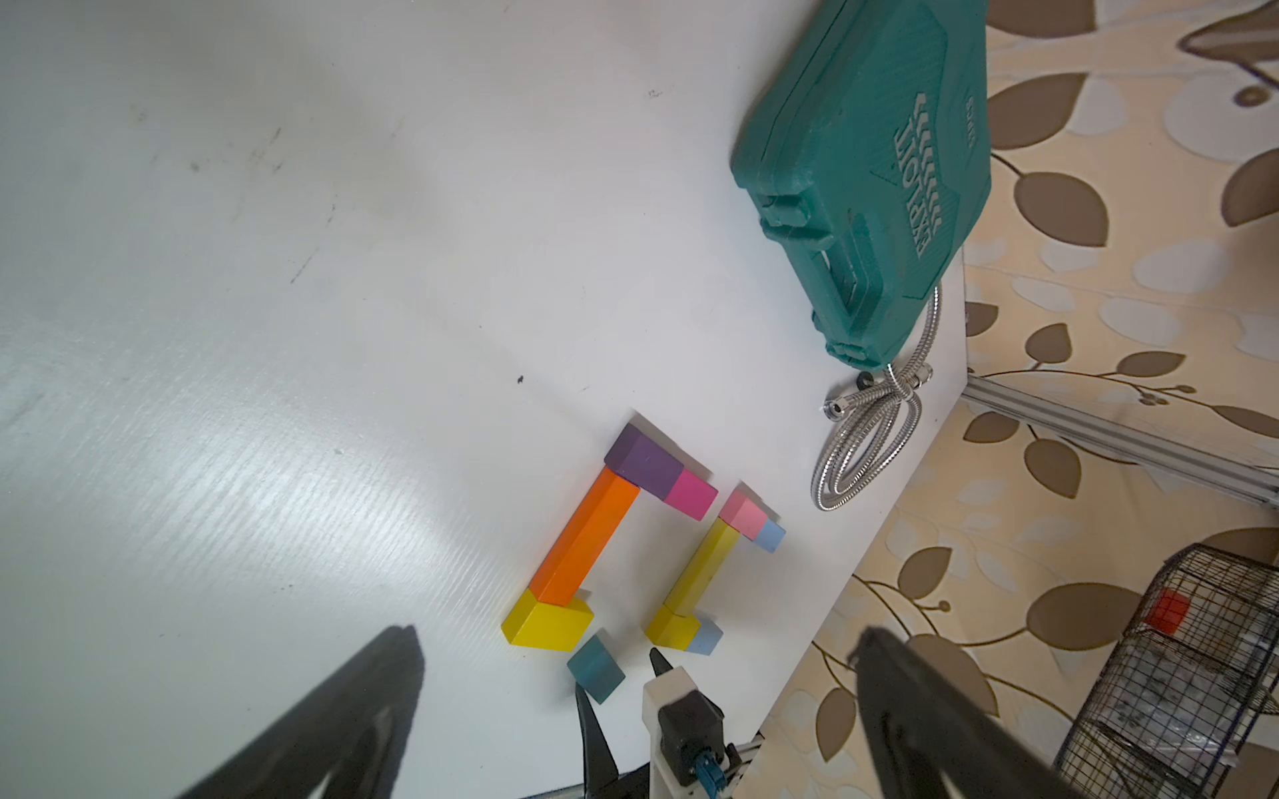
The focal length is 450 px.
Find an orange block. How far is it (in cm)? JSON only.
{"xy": [588, 531], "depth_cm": 28.5}
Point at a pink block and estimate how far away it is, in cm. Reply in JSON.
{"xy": [690, 497], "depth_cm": 34.0}
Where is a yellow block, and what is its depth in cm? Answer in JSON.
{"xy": [539, 625], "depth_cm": 28.7}
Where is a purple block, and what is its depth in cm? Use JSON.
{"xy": [637, 459], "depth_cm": 28.7}
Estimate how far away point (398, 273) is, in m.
0.179
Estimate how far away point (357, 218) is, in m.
0.164
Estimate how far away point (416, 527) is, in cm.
22.4
